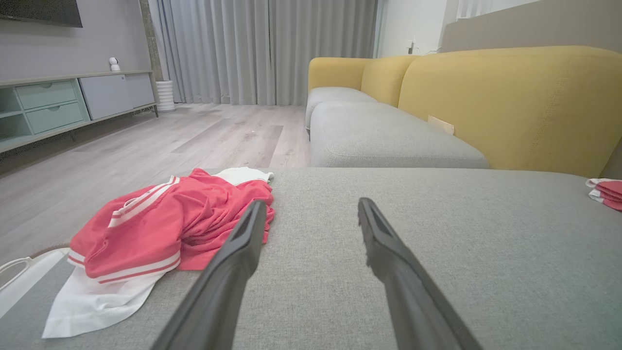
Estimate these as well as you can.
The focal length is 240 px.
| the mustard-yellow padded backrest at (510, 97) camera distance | 0.737 metres |
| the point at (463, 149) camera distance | 0.784 metres |
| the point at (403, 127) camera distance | 0.935 metres |
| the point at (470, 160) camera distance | 0.753 metres |
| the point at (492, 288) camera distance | 0.243 metres |
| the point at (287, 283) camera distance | 0.248 metres |
